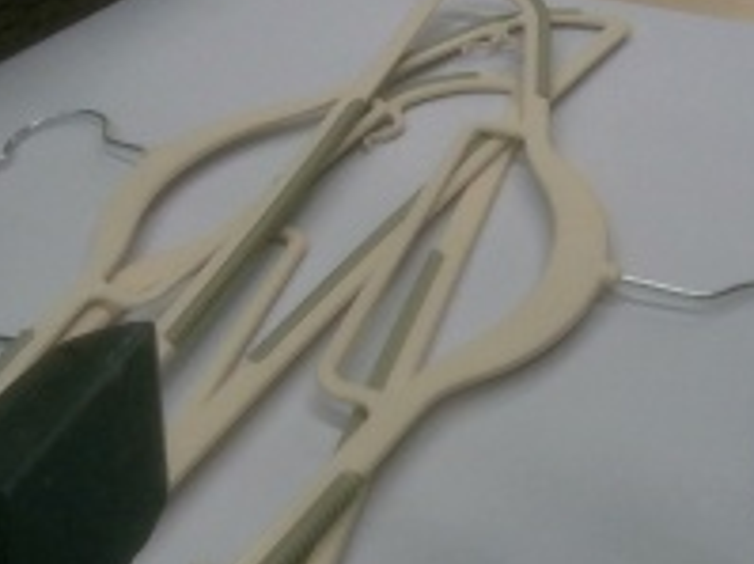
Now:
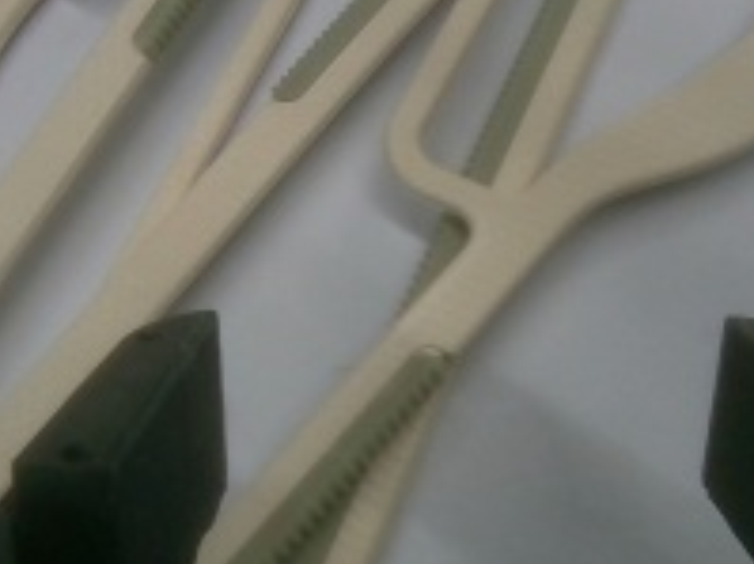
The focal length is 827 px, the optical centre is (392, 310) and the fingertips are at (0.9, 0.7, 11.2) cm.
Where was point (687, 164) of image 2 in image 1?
[494, 367]
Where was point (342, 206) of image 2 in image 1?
[292, 413]
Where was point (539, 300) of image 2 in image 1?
[415, 449]
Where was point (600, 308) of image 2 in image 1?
[452, 449]
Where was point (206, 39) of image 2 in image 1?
[208, 338]
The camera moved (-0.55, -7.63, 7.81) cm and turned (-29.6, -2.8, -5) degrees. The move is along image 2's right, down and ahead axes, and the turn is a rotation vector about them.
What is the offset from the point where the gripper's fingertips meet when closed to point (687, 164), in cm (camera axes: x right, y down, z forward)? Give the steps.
Match in image 1: (494, 367)
Lens distortion: small
Without the rotation = (494, 367) rotated by (29.6, 2.8, 5) degrees = (563, -76)
Parallax in y = -76 - 164 = -240 px
Pixels from centre = -76 - 310 = -386 px
Depth = (focal length * move down - pixels from centre * move ahead) / parallax = (827 * (-7.63) - (-386) * 7.81) / (-240) = (-6310.01 - (-3014.66)) / (-240) = -3295.35 / (-240) = 13.7 cm
Right of the camera = (x - centre x) * depth / focal length = (687 - 392) * 13.7 / 827 = 4.9 cm
Down from the camera = (y - centre y) * depth / focal length = (164 - 310) * 13.7 / 827 = -2.4 cm
Offset = (right, down, depth) - fingertips = (4.9, -2.4, 13.7) - (0.9, 0.7, 11.2) = (4.0, -3.1, 2.5) cm
Is that point where the fingertips would close? no
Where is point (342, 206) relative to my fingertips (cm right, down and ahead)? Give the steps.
Match in image 1: (292, 413)
Lens distortion: small
Without the rotation = (292, 413) rotated by (29.6, 2.8, 5) degrees = (338, -40)
Parallax in y = -40 - 206 = -246 px
Pixels from centre = -40 - 310 = -350 px
Depth = (focal length * move down - pixels from centre * move ahead) / parallax = (827 * (-7.63) - (-350) * 7.81) / (-246) = (-6310.01 - (-2733.5)) / (-246) = -3576.51 / (-246) = 14.5 cm
Right of the camera = (x - centre x) * depth / focal length = (342 - 392) * 14.5 / 827 = -0.9 cm
Down from the camera = (y - centre y) * depth / focal length = (206 - 310) * 14.5 / 827 = -1.8 cm
Offset = (right, down, depth) - fingertips = (-0.9, -1.8, 14.5) - (0.9, 0.7, 11.2) = (-1.8, -2.5, 3.3) cm
Is that point where the fingertips would close? no
